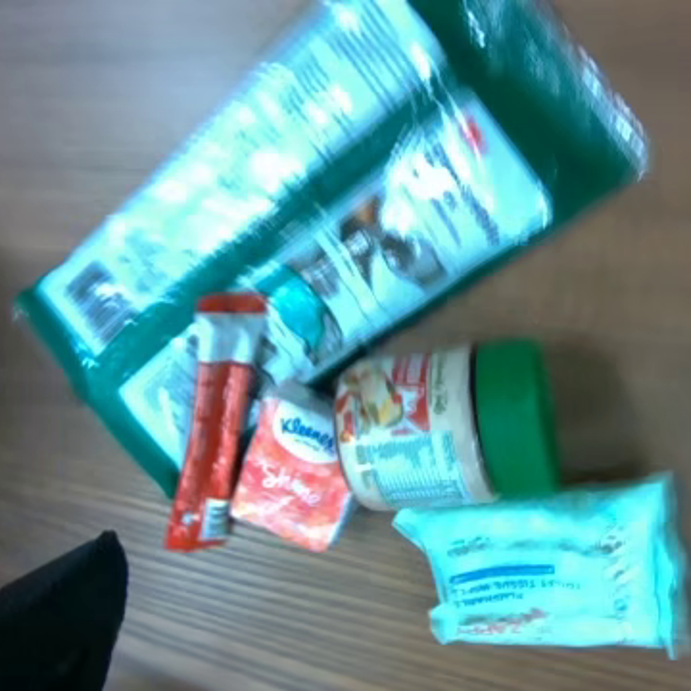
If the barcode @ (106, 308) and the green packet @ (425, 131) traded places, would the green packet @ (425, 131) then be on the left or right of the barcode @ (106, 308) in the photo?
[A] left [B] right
[A]
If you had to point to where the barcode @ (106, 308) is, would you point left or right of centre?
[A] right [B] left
[B]
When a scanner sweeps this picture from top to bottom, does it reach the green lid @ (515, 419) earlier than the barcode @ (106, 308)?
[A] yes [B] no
[B]
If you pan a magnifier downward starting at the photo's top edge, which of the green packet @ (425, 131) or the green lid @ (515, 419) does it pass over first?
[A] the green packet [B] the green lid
[A]
